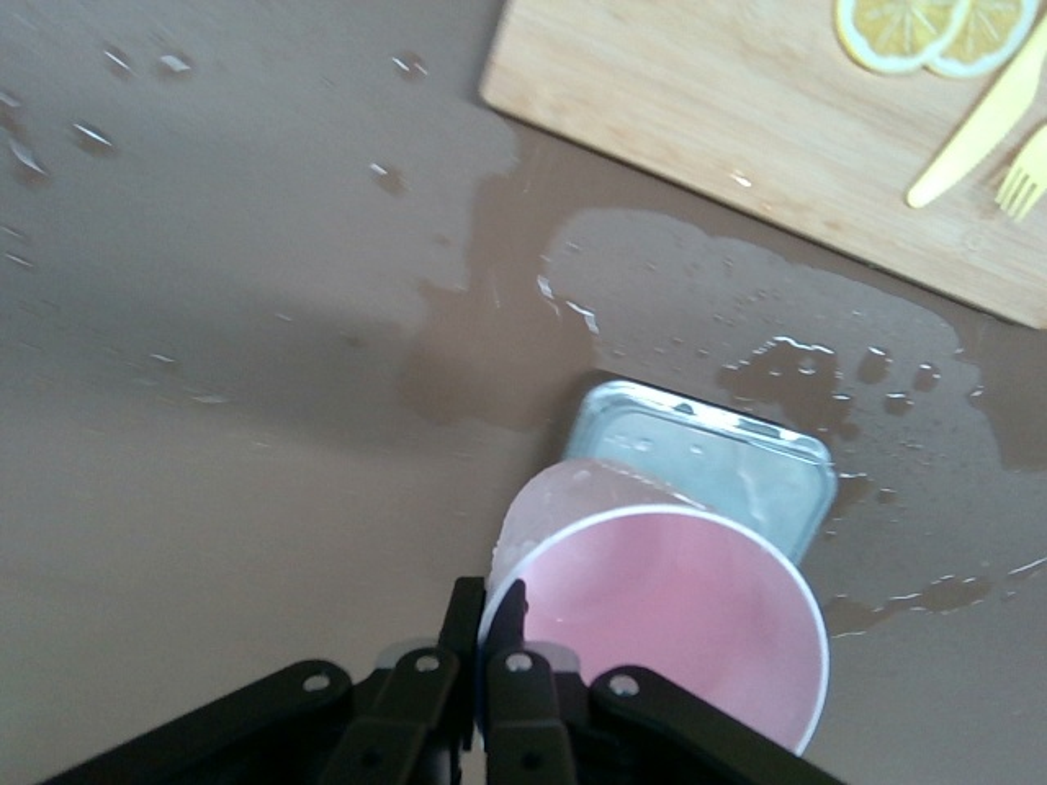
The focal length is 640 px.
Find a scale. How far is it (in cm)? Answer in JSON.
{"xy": [720, 455], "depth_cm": 33.0}
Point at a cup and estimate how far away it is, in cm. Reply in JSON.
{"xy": [661, 619], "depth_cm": 20.9}
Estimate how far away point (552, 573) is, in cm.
22.2
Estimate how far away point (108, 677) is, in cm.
39.4
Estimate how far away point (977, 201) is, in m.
0.319
